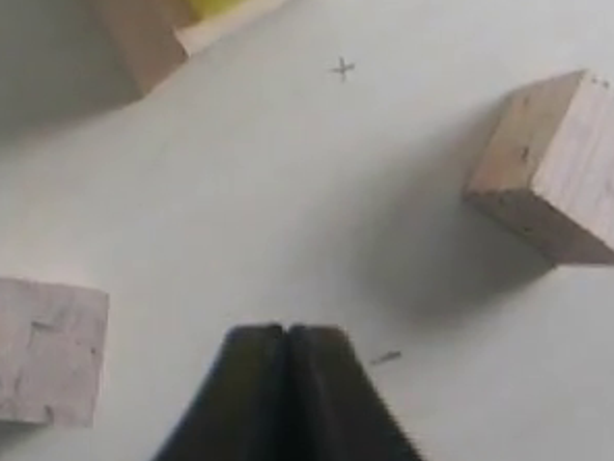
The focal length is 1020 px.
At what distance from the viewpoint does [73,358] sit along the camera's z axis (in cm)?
30.3

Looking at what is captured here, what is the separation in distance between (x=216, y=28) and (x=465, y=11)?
0.145 metres

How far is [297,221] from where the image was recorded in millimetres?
368

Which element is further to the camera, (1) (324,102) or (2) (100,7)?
(1) (324,102)

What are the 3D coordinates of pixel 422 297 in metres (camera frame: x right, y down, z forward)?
(0.043, 0.025, 0.383)

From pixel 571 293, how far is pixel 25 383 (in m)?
0.211

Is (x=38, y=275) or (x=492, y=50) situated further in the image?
(x=492, y=50)

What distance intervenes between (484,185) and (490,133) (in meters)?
0.028

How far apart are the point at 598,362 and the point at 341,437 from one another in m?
0.333

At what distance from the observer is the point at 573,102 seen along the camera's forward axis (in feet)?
1.148

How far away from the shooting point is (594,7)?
1.349 feet

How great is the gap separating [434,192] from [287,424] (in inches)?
11.58

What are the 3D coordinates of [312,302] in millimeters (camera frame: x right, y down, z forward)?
(2, 25, 369)

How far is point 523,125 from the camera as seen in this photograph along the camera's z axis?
37.2cm

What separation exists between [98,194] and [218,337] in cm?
6.5

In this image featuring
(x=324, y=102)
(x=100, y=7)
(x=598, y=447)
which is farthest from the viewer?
(x=598, y=447)

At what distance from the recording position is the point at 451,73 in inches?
15.34

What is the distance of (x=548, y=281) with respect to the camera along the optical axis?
1.311 feet

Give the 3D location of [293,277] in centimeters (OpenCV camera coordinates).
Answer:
(-0.5, 1.6, 36.7)

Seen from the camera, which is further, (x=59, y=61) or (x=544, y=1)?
(x=544, y=1)

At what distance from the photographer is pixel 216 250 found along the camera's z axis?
0.359 meters

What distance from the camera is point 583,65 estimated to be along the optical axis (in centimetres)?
40.9

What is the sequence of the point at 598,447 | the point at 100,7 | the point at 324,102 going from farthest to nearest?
the point at 598,447
the point at 324,102
the point at 100,7
